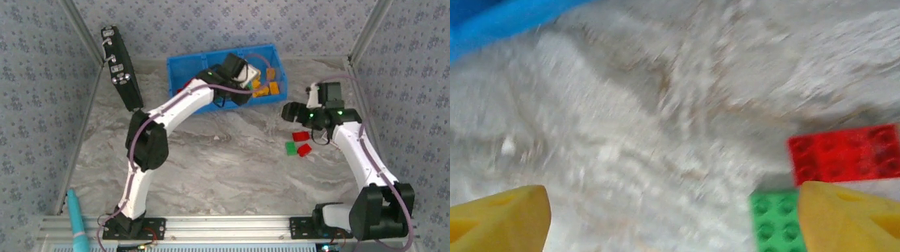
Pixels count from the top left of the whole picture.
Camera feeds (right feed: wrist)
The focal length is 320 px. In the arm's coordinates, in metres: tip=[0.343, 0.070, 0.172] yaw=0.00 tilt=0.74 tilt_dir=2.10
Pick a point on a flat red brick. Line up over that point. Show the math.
Flat red brick: pixel (847, 153)
Where the gripper would land: (761, 160)
Gap right in the picture ≈ 0.055 m
Gap up in the picture ≈ 0.006 m
Picture right, in the arm's axes = (cos(yaw), sin(yaw)) = (cos(0.00), sin(0.00)) = (1.000, 0.000)
Picture up, in the arm's axes = (-sin(yaw), cos(yaw)) = (0.000, 1.000)
Move = gap right * picture right + gap up * picture up = 0.055 * (1.000, 0.000) + 0.006 * (0.000, 1.000) = (0.055, 0.006) m
New position = tip + move = (0.343, 0.070) + (0.055, 0.006) = (0.398, 0.076) m
Length of the move = sqrt(0.055^2 + 0.006^2) = 0.055 m
Already lined up (within 0.02 m)? 0.055 >= 0.02, so no
